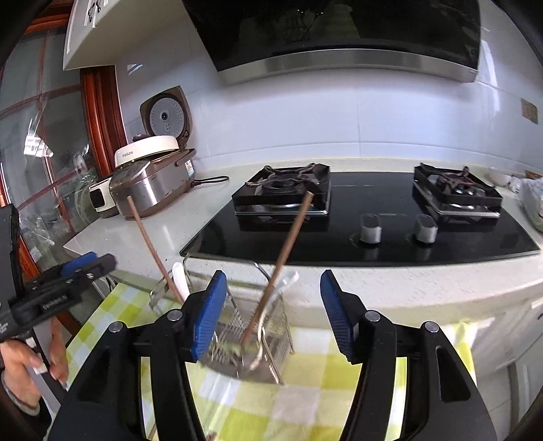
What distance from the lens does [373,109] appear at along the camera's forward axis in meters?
0.581

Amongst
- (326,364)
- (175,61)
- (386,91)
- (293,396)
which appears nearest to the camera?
(293,396)

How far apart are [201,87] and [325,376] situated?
3.179 ft

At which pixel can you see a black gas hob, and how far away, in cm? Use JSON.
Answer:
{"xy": [339, 224], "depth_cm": 38.3}

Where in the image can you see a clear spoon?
(288, 282)

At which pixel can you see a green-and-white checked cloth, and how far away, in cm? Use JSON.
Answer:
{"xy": [305, 397], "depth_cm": 20.7}

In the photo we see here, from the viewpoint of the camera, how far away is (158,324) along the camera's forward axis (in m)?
0.071

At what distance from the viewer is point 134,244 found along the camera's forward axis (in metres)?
0.463

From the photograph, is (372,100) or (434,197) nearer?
(434,197)

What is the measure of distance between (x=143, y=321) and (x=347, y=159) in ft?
2.562

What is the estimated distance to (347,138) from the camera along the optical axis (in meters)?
0.667

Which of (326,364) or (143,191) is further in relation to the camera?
(143,191)

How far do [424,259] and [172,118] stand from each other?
941 mm

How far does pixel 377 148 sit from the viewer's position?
649 millimetres

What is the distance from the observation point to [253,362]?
222 mm

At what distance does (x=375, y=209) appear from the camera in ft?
1.337

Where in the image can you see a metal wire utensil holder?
(244, 336)

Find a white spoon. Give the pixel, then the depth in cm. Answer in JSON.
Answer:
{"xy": [180, 278], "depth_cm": 24.6}

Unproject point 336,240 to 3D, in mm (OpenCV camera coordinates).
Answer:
(108, 28, 342)

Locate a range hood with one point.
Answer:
(339, 41)

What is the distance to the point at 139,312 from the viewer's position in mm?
375

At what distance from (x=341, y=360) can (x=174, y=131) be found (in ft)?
3.049

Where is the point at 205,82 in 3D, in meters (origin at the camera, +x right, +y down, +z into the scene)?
(-0.271, -0.572, 0.672)
